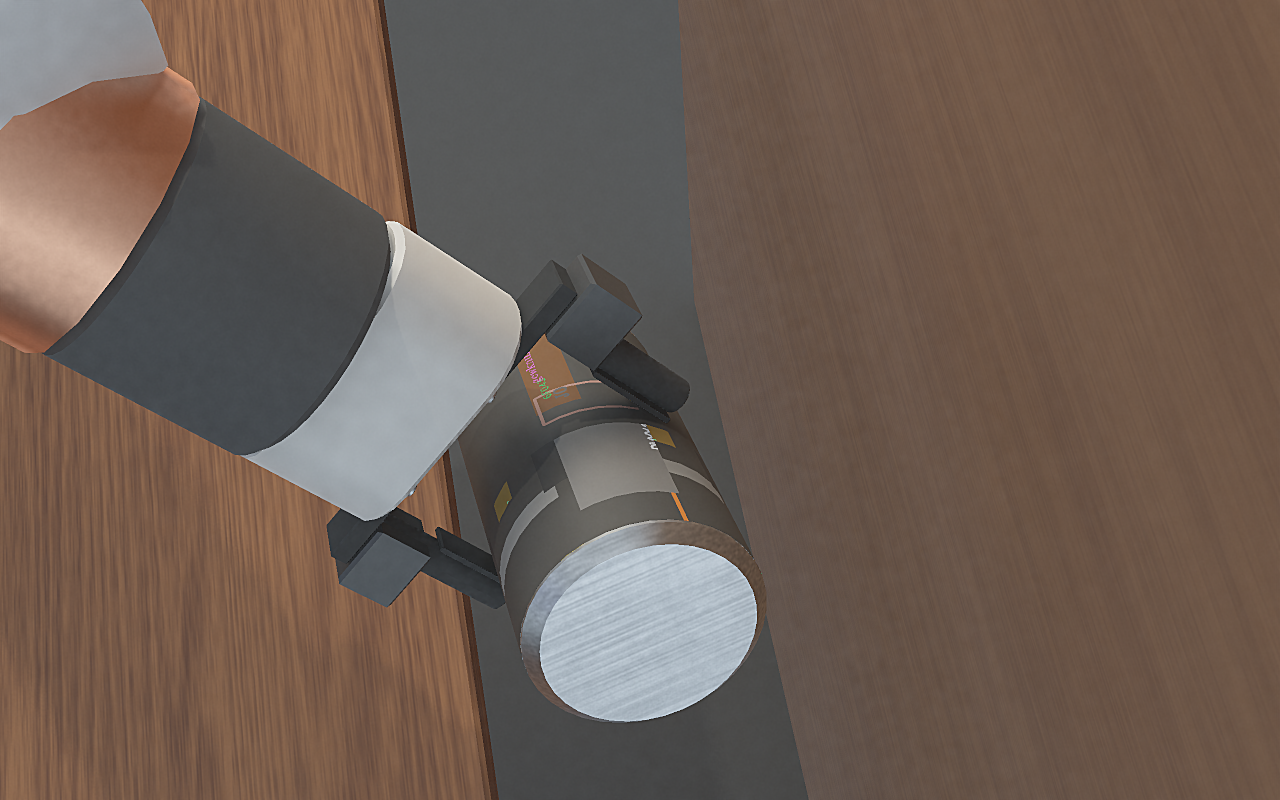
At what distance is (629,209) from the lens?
176.4 centimetres

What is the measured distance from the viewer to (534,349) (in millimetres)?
474

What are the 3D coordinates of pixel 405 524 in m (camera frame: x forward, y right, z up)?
(0.450, -0.066, -0.035)

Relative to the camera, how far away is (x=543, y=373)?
1.518 ft

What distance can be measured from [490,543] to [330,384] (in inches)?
3.32

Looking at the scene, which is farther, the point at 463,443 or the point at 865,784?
the point at 865,784

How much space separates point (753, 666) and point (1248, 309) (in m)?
1.254

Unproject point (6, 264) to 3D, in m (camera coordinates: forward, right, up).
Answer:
(0.344, -0.136, 0.029)

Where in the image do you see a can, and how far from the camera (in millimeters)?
(609, 544), 397 millimeters

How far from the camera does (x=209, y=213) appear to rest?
0.360 m

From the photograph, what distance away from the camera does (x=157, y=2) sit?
2.390 feet

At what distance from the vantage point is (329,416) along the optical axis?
0.402 meters

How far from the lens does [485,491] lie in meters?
0.452

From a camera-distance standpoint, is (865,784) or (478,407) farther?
(865,784)

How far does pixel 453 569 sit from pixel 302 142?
0.976 feet

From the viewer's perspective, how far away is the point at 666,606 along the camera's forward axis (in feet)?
1.341

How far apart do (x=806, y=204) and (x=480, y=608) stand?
847mm

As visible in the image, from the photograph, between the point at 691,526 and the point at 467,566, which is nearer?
the point at 691,526
